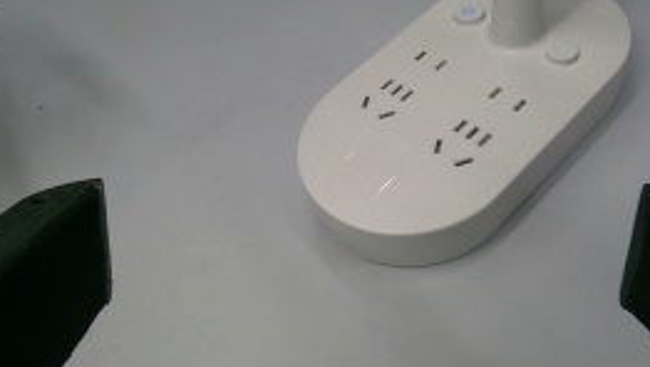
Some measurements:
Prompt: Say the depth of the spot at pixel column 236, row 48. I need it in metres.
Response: about 0.351 m

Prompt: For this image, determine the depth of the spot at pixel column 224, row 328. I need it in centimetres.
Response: about 24.2 cm

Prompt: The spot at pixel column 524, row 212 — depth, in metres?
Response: about 0.240 m

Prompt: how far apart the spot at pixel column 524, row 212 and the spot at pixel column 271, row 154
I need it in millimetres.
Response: about 131 mm

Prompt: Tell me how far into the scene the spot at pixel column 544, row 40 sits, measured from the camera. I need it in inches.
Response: about 9.9 in

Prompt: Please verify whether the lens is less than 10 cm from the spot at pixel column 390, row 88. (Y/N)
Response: N

